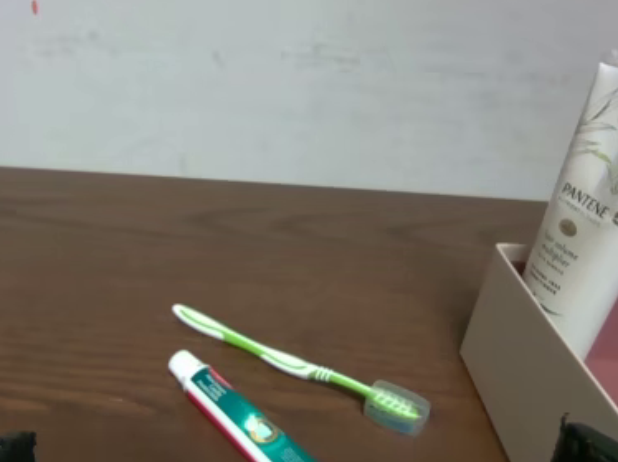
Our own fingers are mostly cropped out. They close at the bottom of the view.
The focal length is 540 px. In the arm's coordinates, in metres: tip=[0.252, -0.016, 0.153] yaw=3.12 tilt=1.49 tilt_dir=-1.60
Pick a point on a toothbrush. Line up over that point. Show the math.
Toothbrush: pixel (397, 410)
Where the gripper would land: below the image
Offset right in the image ≈ 0.087 m
Offset up in the image ≈ 0.162 m
Image right, in the arm's axes = (cos(yaw), sin(yaw)) = (cos(3.12), sin(3.12)) = (-1.000, 0.022)
Image up, in the arm's axes = (-sin(yaw), cos(yaw)) = (-0.022, -1.000)
Move = offset right * image right + offset up * image up = 0.087 * (-1.000, 0.022) + 0.162 * (-0.022, -1.000) = (-0.091, -0.160) m
Target = tip + move = (0.252, -0.016) + (-0.091, -0.160) = (0.161, -0.176) m
Distance to move = sqrt((-0.091)^2 + (-0.160)^2) = 0.184 m
Lined up before moving (within 0.02 m)? 0.184 >= 0.02, so no
